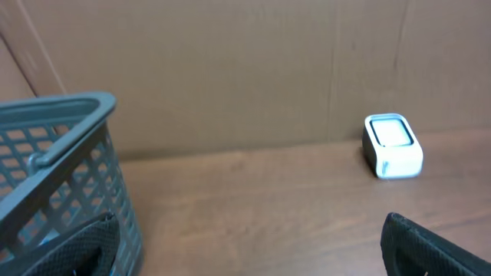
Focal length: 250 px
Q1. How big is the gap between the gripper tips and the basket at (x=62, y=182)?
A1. Roughly 21.7 cm.

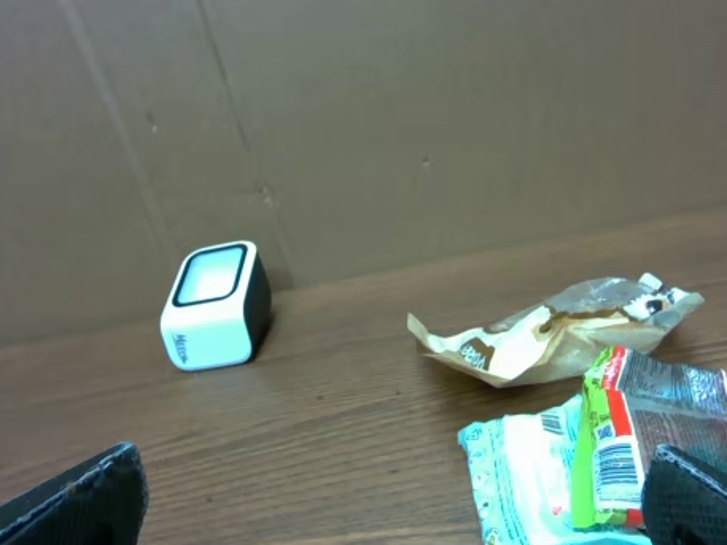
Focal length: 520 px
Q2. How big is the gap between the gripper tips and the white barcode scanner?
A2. Roughly 44.1 cm.

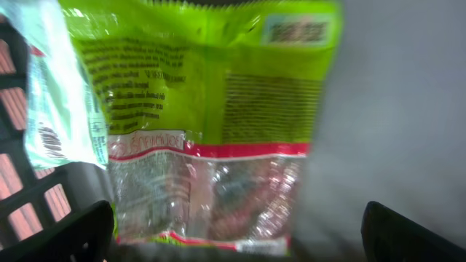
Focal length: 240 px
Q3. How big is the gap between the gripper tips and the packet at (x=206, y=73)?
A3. Roughly 9.0 cm.

